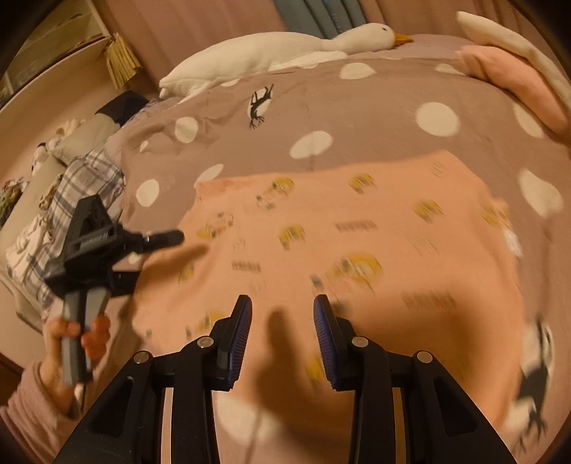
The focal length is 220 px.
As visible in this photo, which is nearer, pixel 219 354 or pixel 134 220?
pixel 219 354

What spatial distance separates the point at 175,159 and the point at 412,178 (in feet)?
1.561

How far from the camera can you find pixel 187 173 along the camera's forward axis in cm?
42.1

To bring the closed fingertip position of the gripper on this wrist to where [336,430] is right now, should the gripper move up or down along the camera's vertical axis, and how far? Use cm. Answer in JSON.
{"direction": "down", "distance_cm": 7.4}

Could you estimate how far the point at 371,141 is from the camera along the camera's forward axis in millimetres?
255

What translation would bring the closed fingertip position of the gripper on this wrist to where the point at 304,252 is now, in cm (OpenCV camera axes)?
(1.5, -3.0, 5.4)

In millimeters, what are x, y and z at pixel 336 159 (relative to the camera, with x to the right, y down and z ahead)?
(66, -111, 264)

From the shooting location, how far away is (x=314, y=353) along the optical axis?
0.426 feet

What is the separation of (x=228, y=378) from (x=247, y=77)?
1.832 ft

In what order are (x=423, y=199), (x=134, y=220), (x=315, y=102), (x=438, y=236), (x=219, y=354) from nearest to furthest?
(x=219, y=354) → (x=438, y=236) → (x=423, y=199) → (x=315, y=102) → (x=134, y=220)

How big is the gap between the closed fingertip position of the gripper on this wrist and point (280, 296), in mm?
39

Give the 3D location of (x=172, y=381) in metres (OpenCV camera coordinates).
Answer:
(-0.043, 0.052, 0.064)

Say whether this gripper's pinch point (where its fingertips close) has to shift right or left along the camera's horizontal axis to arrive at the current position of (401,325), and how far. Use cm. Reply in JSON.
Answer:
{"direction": "right", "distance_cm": 7.1}

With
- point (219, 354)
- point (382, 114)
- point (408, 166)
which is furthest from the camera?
point (382, 114)

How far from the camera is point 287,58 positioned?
0.421m

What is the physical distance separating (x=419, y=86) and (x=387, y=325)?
353 millimetres

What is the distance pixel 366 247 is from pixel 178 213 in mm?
316

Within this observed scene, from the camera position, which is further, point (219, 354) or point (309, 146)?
point (309, 146)

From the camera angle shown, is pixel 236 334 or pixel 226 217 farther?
pixel 226 217

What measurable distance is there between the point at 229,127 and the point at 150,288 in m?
0.353

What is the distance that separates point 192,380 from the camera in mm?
60

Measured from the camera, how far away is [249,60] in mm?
408

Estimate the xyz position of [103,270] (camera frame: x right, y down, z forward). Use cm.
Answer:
(-18.5, 2.5, 16.6)

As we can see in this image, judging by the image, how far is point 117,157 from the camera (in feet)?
2.193

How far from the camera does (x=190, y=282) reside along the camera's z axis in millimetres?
218

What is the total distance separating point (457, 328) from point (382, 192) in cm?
13.1

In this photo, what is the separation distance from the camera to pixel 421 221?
5.78 inches
